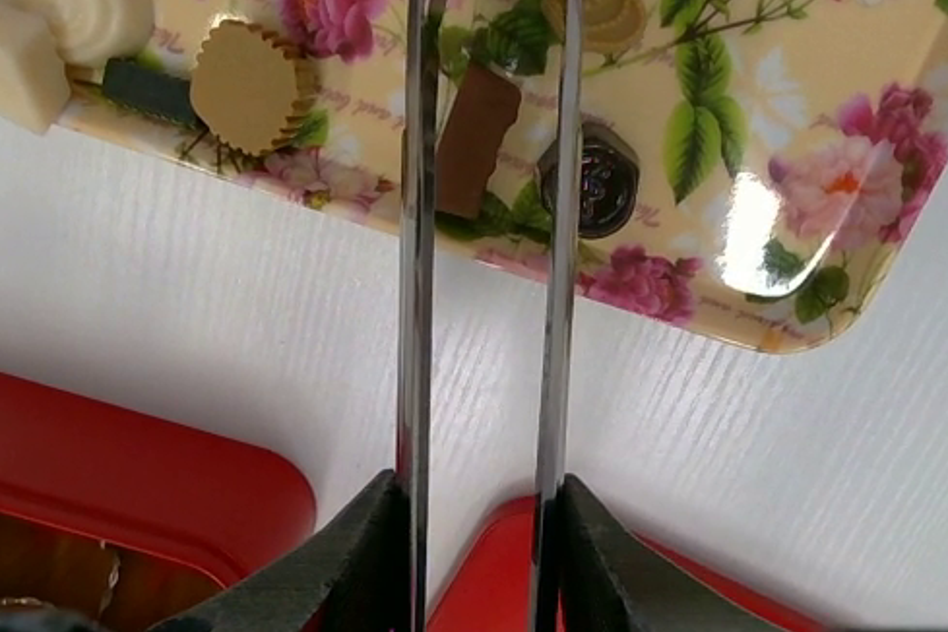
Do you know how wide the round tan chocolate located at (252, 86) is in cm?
2.8 centimeters
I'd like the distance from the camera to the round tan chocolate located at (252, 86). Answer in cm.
18.3 centimeters
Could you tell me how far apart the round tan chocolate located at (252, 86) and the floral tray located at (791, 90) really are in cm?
13.4 centimeters
